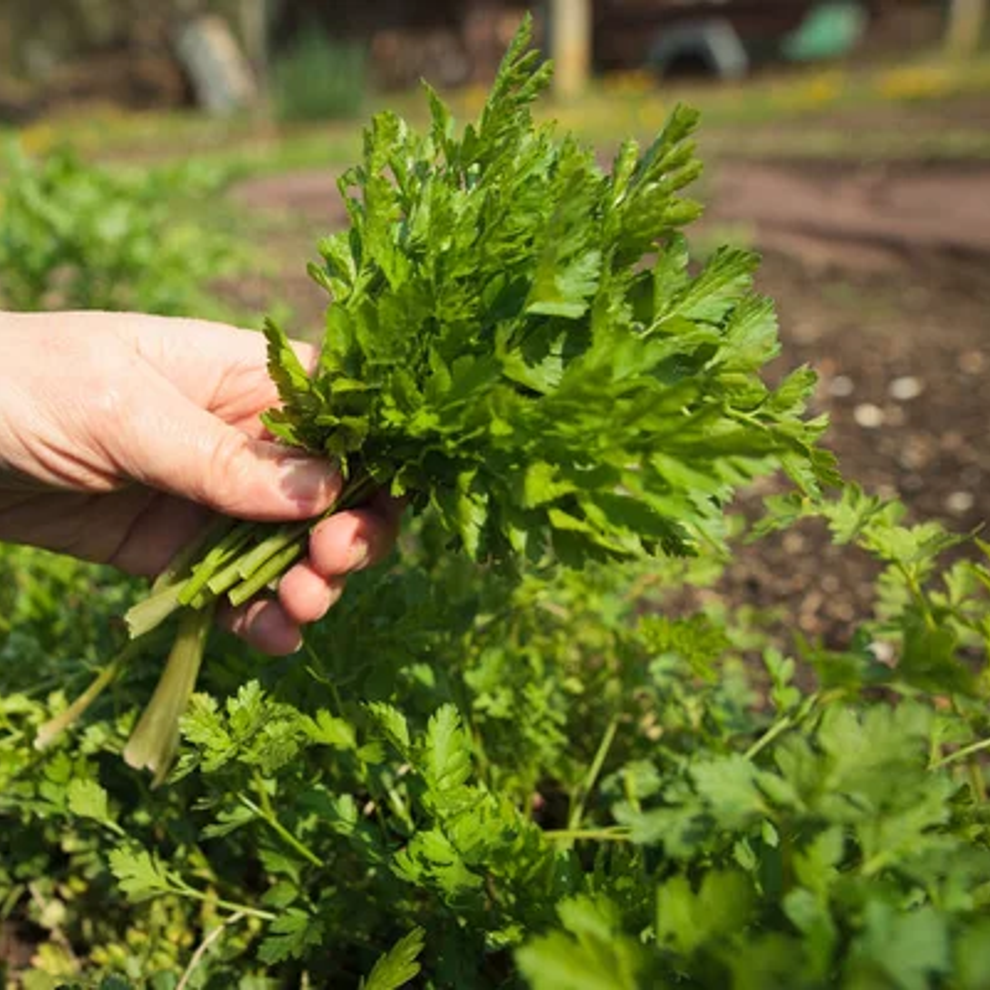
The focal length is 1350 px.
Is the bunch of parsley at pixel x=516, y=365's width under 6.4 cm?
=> no
